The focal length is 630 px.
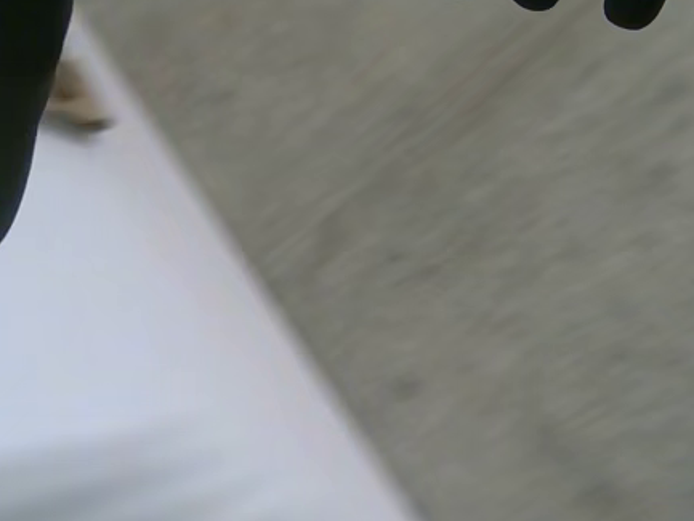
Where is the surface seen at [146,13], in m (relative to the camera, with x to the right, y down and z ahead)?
(-0.279, -0.343, 0.853)

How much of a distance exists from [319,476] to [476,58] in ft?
1.496

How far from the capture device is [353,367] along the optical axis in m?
0.687

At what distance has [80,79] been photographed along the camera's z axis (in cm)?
57.0

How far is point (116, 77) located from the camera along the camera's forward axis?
0.835 metres

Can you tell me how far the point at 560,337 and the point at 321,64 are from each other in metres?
0.409

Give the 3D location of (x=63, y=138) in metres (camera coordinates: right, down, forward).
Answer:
(-0.256, -0.110, 0.559)

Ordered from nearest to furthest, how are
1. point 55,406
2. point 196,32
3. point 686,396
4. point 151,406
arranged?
point 55,406 → point 151,406 → point 686,396 → point 196,32

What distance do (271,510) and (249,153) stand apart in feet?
1.476

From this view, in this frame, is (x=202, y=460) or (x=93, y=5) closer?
(x=202, y=460)

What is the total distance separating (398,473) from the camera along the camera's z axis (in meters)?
0.657

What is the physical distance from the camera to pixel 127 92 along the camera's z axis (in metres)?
0.830

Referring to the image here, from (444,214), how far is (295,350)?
0.217 m

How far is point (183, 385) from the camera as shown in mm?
450

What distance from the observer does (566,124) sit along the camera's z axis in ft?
2.094

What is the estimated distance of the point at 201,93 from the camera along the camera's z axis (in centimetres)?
80.2

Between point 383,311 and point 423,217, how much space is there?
0.361 ft

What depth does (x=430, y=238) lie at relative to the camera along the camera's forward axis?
2.212 feet

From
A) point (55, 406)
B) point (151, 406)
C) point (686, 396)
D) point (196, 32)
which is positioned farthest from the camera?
point (196, 32)

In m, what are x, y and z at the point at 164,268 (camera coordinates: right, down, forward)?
(-0.160, 0.007, 0.554)

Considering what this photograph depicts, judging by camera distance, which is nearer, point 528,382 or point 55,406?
point 55,406

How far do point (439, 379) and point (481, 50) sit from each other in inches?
13.96

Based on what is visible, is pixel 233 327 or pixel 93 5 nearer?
pixel 233 327
